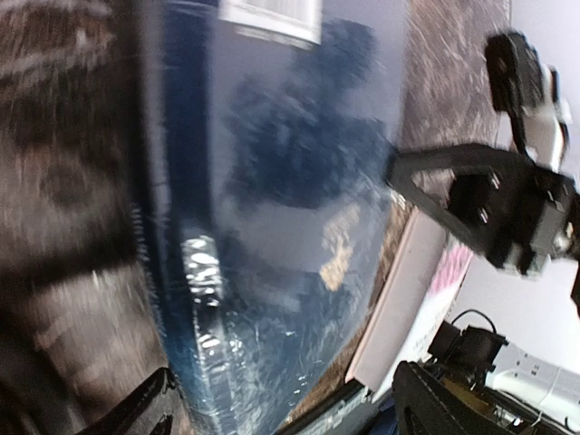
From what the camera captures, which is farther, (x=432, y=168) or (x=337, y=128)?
(x=432, y=168)

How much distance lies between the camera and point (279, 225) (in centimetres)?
11.1

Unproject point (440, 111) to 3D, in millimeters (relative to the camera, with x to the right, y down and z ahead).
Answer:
(134, -90, 228)

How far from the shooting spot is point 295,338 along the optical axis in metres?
0.14

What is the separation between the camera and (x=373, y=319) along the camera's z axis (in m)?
0.30

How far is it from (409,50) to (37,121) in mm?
203

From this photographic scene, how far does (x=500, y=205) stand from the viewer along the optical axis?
0.16 m

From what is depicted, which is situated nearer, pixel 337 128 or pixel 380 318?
pixel 337 128

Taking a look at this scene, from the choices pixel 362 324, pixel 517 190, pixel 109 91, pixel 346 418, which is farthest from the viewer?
pixel 346 418

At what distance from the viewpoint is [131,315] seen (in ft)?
0.40

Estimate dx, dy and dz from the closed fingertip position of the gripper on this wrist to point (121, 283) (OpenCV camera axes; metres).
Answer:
(-0.067, -0.028, 0.020)

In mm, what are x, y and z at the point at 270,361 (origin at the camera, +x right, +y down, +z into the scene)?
(-5, 62, 127)

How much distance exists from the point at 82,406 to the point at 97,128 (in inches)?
5.35

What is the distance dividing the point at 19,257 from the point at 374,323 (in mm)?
302

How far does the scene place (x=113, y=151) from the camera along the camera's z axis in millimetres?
94

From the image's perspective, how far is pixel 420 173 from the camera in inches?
6.83

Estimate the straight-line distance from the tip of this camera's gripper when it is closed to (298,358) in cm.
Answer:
6.1

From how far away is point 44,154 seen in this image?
0.256ft

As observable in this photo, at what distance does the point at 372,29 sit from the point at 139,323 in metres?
0.17

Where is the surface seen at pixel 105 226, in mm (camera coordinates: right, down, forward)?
(-64, 3, 101)

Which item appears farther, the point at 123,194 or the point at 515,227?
the point at 515,227

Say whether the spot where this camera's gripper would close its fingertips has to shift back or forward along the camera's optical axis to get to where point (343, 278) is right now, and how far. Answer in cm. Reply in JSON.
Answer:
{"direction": "forward", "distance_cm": 7.2}

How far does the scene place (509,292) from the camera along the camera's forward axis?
542 mm

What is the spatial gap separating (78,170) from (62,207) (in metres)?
0.01

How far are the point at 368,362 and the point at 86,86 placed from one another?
1.110 feet

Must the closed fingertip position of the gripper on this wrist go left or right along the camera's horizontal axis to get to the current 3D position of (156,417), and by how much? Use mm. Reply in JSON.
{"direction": "left", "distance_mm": 38}

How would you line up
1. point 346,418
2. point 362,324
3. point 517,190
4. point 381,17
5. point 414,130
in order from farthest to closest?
point 346,418 > point 362,324 > point 414,130 > point 517,190 > point 381,17
